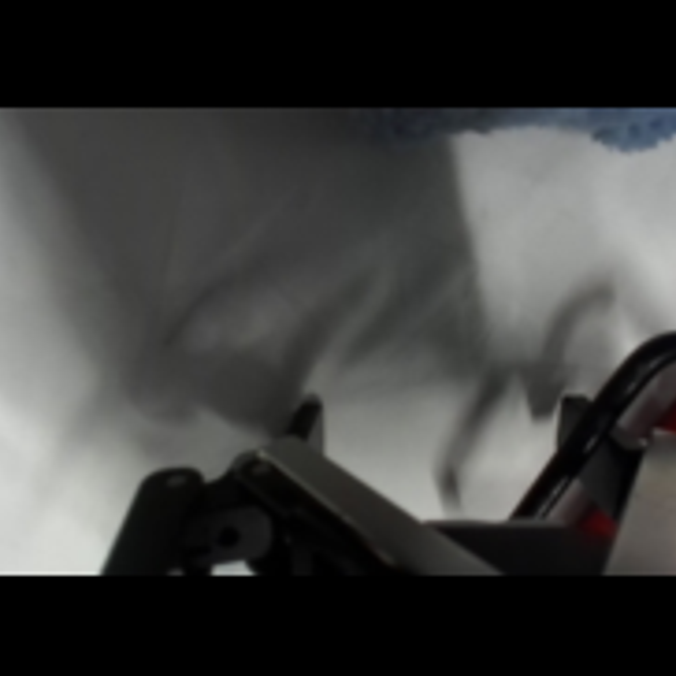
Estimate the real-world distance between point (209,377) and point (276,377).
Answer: 2.0cm
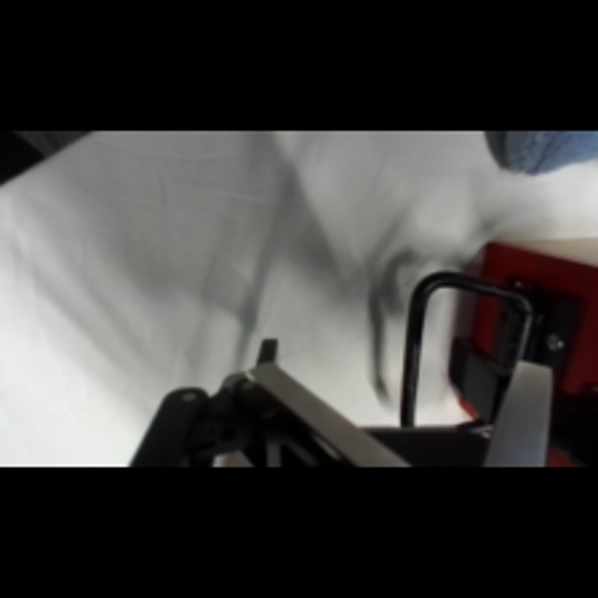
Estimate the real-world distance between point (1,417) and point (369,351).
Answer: 22.3cm
